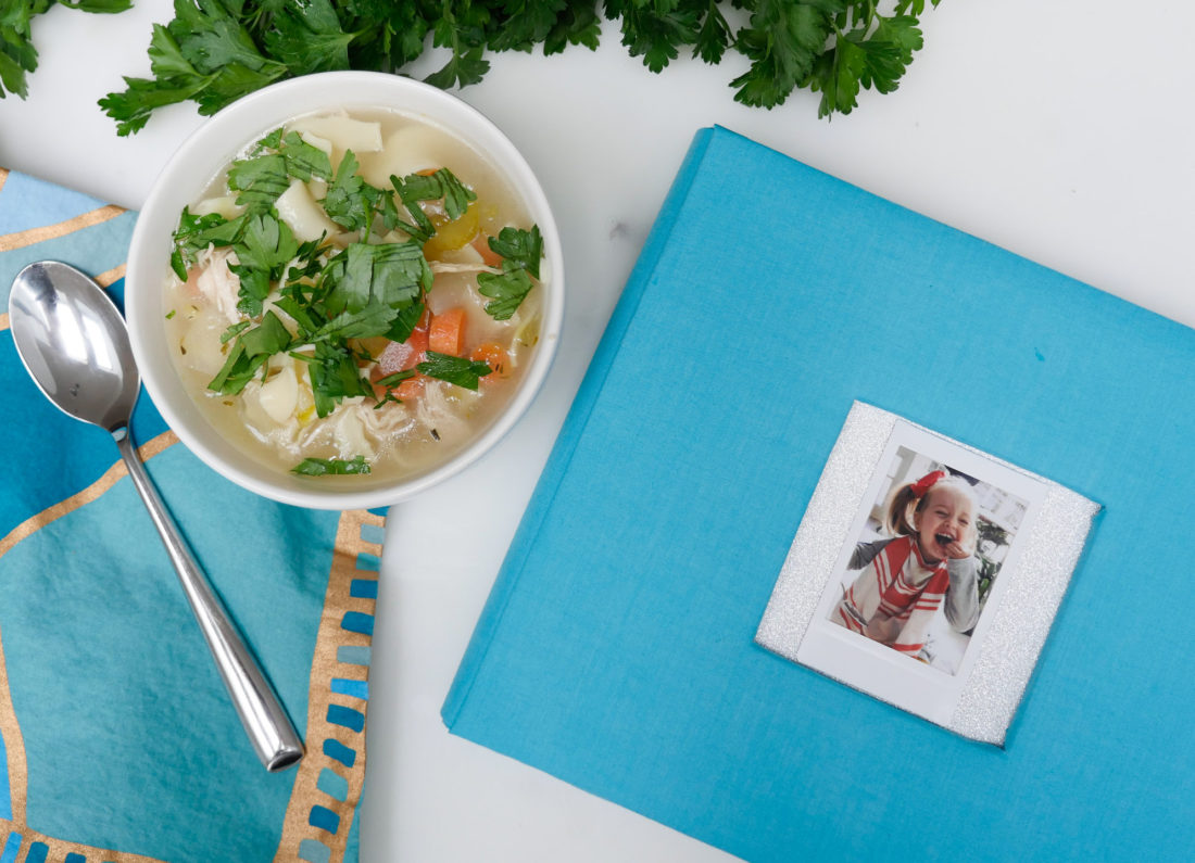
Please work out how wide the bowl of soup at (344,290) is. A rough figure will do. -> 14 centimetres
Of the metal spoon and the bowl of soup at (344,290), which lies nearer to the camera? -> It's the bowl of soup.
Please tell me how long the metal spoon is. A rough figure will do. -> 19 centimetres.
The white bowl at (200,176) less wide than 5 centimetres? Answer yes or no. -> No
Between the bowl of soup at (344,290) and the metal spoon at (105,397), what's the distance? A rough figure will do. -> About 11 centimetres, straight-line.
